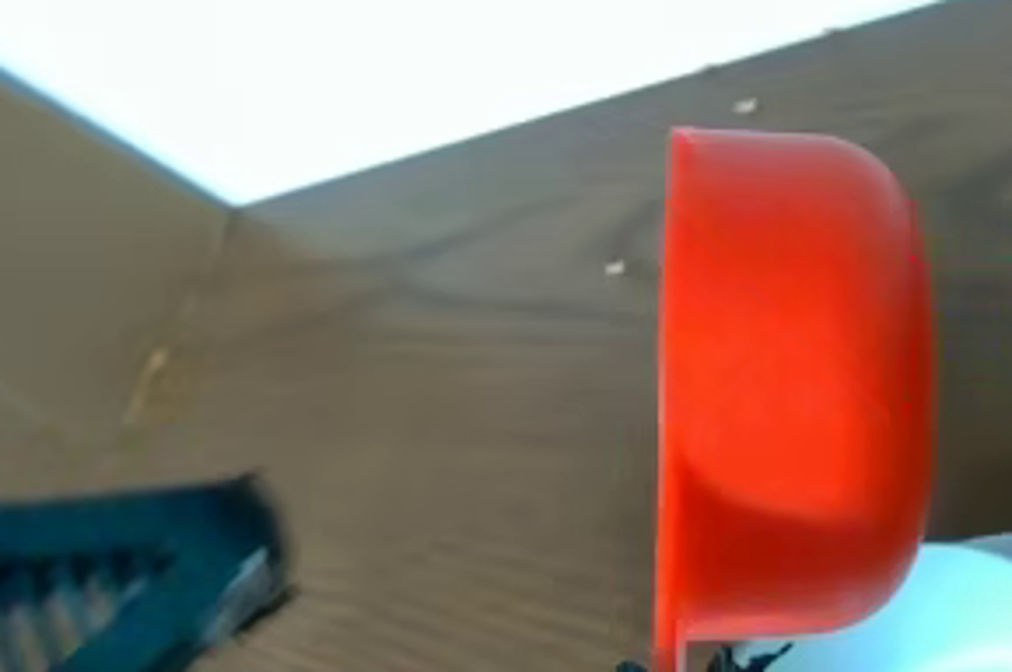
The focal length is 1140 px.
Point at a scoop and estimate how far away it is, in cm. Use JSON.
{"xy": [793, 299], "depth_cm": 8.7}
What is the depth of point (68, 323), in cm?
87.3
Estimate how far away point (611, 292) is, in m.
0.548
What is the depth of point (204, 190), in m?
0.939
